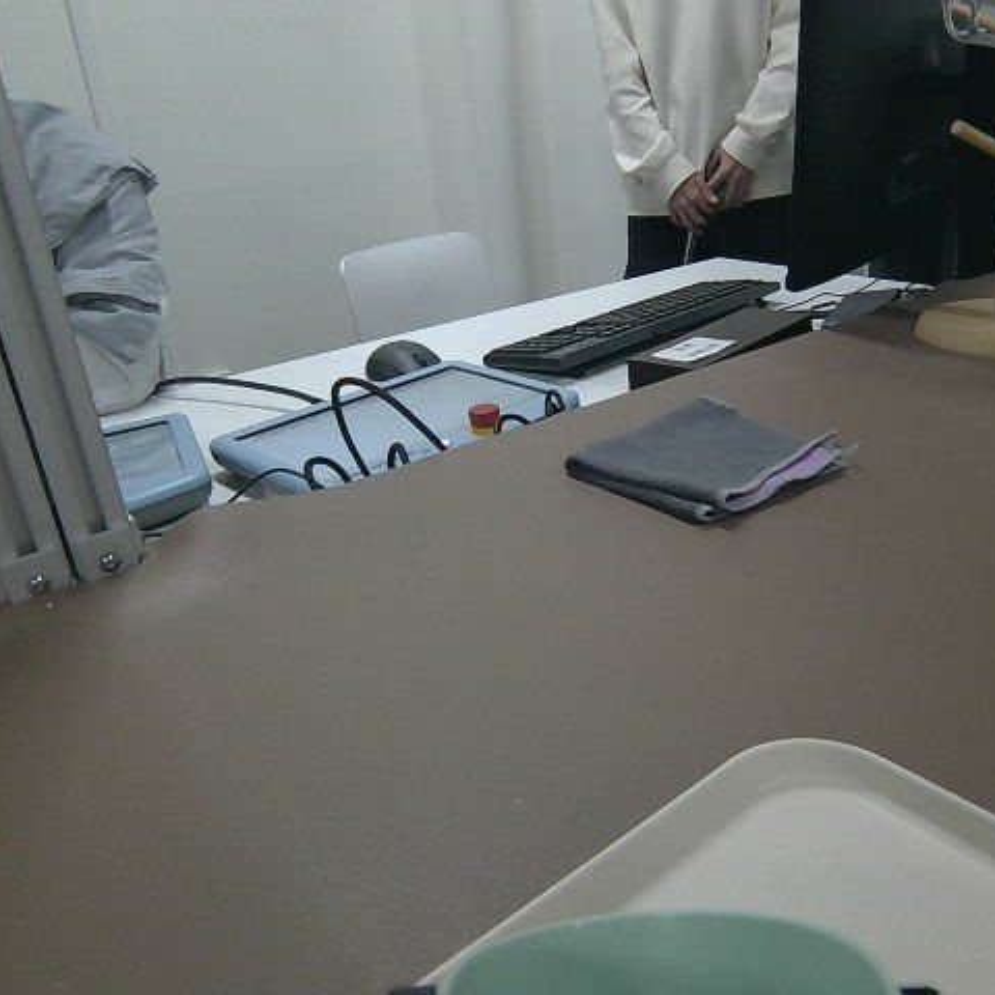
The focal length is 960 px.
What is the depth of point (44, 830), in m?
0.321
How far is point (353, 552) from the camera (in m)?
0.498
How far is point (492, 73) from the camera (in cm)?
240.3
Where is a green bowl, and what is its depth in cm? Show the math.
Pixel: (641, 952)
Endpoints: (471, 953), (869, 953)
Span in the image = 869 − 471 = 398 px
True span ≈ 9.0 cm
Depth = focal length × true span / span in the image = 960 × 9.0 / 398 = 21.7 cm
